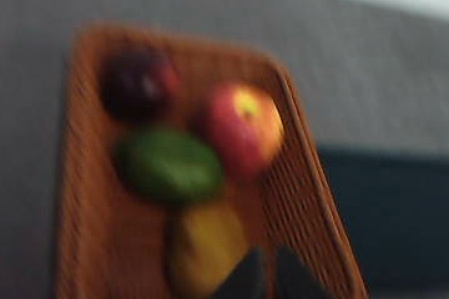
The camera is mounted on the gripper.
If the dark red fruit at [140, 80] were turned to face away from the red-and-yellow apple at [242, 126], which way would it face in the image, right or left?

Left.

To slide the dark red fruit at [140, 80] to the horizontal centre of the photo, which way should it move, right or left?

Right.

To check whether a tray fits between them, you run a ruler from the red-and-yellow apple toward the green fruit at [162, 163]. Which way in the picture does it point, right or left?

Left.

